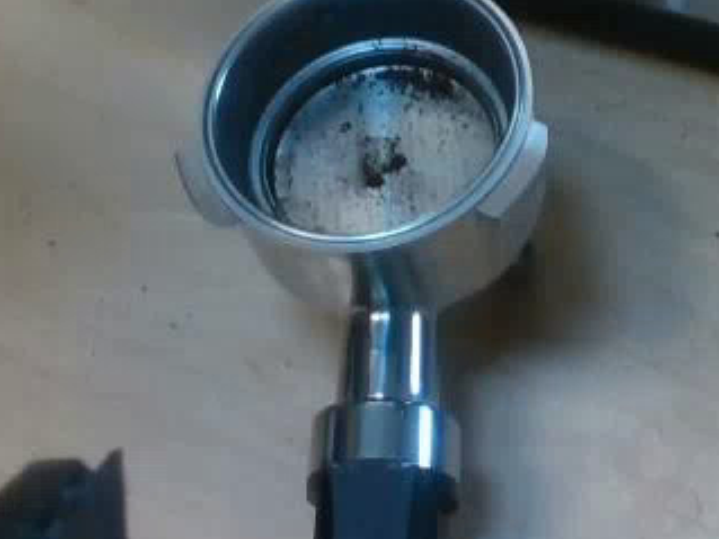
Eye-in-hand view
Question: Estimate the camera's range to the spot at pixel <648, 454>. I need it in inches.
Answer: 10

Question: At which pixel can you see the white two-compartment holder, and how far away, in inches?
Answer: Not in the image

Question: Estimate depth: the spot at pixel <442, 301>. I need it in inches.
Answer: 10

